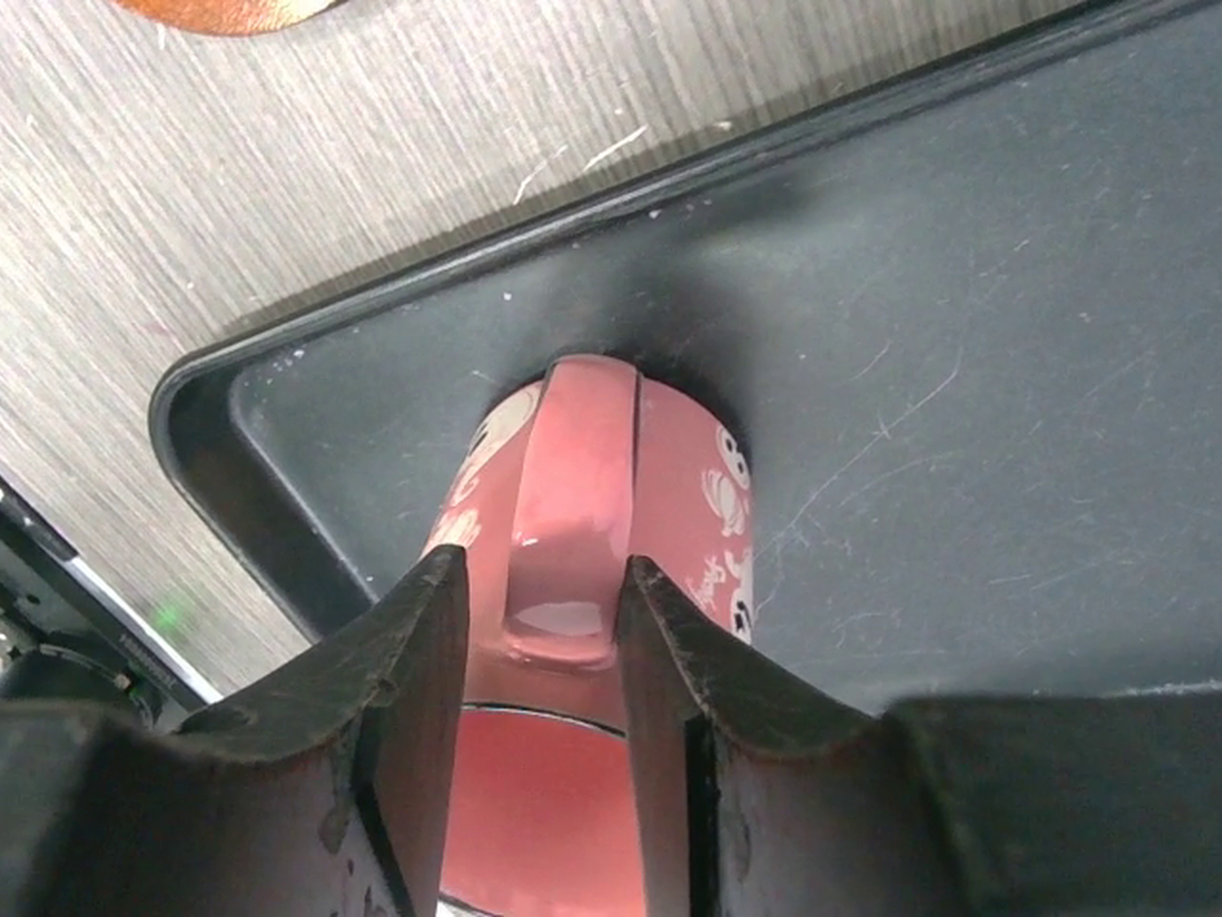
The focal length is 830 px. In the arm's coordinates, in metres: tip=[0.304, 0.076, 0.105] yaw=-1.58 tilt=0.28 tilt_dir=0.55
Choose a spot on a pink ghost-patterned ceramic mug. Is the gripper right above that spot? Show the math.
Pink ghost-patterned ceramic mug: pixel (602, 478)
Spot straight below the gripper: (552, 508)
Offset right in the picture ≈ 0.009 m
Offset up in the picture ≈ -0.001 m
Picture right, in the arm's axes = (cos(yaw), sin(yaw)) = (cos(-1.58), sin(-1.58)) = (-0.009, -1.000)
Picture up, in the arm's axes = (-sin(yaw), cos(yaw)) = (1.000, -0.009)
Move = offset right × picture right + offset up × picture up = 0.009 × (-0.009, -1.000) + (-0.001) × (1.000, -0.009) = (-0.001, -0.009) m
New position = tip + move = (0.304, 0.076) + (-0.001, -0.009) = (0.303, 0.067) m
Distance to move = √((-0.001)² + (-0.009)²) = 0.009 m
Lined up (within 0.02 m)? 0.009 < 0.02, so yes
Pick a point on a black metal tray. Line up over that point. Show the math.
Black metal tray: pixel (1007, 285)
Spot straight below the gripper: (552, 508)
Offset right in the picture ≈ 0.101 m
Offset up in the picture ≈ 0.020 m
Picture right, in the arm's axes = (cos(yaw), sin(yaw)) = (cos(-1.58), sin(-1.58)) = (-0.009, -1.000)
Picture up, in the arm's axes = (-sin(yaw), cos(yaw)) = (1.000, -0.009)
Move = offset right × picture right + offset up × picture up = 0.101 × (-0.009, -1.000) + 0.020 × (1.000, -0.009) = (0.019, -0.101) m
New position = tip + move = (0.304, 0.076) + (0.019, -0.101) = (0.323, -0.025) m
Distance to move = √(0.019² + (-0.101)²) = 0.103 m
Already lined up (within 0.02 m)? 0.103 ≥ 0.02, so no
